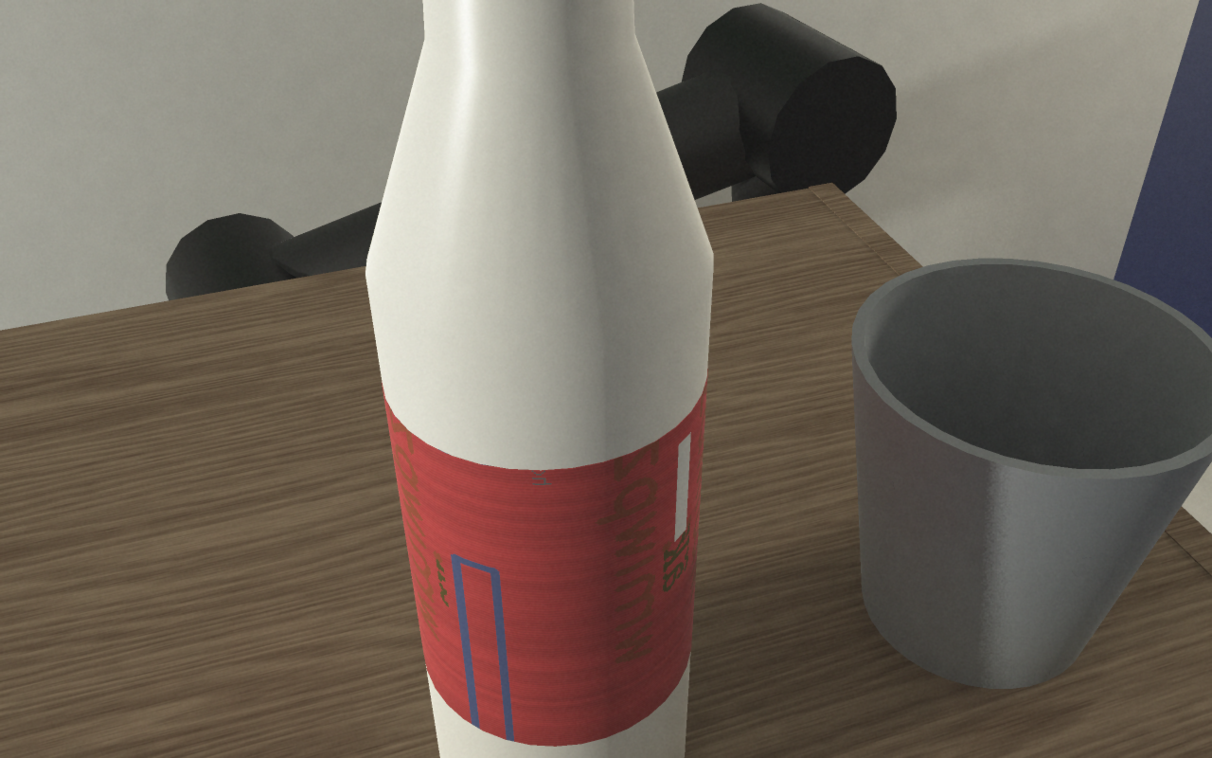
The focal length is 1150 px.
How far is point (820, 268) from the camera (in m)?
0.46
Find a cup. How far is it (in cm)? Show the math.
Location: (1031, 389)
Endpoints: (1031, 261), (1031, 685)
Apparent size = 685 - 261 = 424 px
Actual size ≈ 10.9 cm
Distance = focal length · actual size / apparent size = 1150 · 10.9 / 424 = 29.6 cm
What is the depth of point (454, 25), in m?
0.16
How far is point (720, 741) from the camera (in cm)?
28.2
